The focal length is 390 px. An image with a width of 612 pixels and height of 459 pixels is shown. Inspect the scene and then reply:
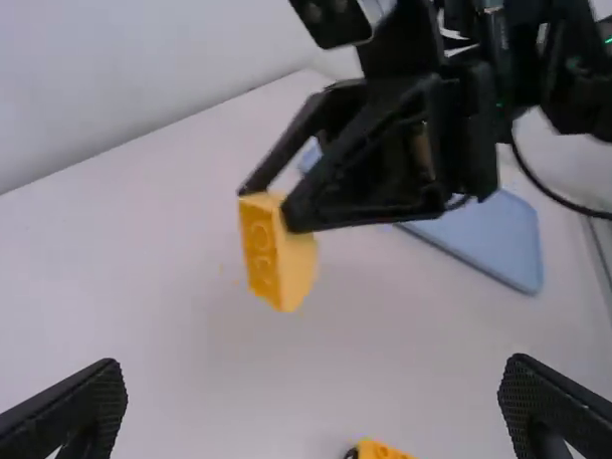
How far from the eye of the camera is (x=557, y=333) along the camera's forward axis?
471mm

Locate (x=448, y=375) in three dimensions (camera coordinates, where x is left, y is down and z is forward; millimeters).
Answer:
(-138, 141, 374)

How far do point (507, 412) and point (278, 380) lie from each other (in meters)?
0.250

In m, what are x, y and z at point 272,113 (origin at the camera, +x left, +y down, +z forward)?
(0.058, -0.201, 0.688)

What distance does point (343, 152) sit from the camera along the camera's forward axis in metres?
0.157

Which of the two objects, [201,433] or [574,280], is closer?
[201,433]

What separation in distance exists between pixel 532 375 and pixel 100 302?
32.5cm

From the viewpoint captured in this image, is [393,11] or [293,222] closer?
[293,222]

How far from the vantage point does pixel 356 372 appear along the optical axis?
34.5cm

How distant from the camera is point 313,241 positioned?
17.2 centimetres

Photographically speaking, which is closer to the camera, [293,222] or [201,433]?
[293,222]

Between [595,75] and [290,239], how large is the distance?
189 mm

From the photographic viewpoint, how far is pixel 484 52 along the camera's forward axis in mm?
200

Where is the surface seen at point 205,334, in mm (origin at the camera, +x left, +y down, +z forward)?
(84, 88, 328)

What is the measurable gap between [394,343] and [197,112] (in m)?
0.452

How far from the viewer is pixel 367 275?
0.446 meters

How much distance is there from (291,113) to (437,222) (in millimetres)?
331

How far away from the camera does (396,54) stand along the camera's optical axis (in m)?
0.198

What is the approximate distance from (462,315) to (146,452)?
345 millimetres

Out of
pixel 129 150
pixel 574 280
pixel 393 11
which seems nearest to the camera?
pixel 393 11

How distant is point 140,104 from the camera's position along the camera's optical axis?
0.516 metres

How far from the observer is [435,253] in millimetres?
521

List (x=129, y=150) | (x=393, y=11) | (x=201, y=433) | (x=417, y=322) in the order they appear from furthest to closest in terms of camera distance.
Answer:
1. (x=129, y=150)
2. (x=417, y=322)
3. (x=201, y=433)
4. (x=393, y=11)
